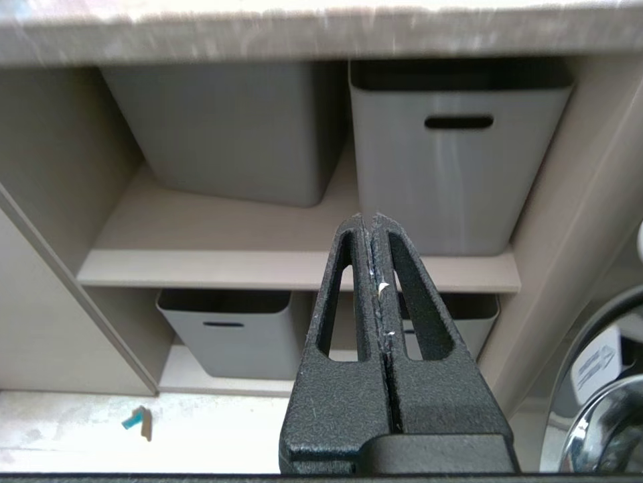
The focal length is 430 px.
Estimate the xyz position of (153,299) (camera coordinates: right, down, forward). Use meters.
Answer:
(-0.376, 0.128, 0.984)

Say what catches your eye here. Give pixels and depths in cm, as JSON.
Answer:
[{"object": "tubs", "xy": [459, 155], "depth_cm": 53.9}]

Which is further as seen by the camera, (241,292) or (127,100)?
(241,292)

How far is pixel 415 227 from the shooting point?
0.65 metres

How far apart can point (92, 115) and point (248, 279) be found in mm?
402

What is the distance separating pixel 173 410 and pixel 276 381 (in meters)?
0.25

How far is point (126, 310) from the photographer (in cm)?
88.5

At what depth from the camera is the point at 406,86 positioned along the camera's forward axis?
0.49 meters

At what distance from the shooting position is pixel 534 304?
619 millimetres

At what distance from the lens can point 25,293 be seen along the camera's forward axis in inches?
29.23

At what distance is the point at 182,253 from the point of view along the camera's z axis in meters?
0.76

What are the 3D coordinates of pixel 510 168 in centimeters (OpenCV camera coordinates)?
(24.3, -9.5, 55.3)

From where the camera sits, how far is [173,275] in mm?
728

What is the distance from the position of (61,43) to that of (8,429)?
101.6 cm

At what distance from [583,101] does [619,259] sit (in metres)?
0.18

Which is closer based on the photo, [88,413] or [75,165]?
[75,165]

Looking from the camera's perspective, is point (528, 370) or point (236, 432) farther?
point (236, 432)

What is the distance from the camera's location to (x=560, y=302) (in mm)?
598
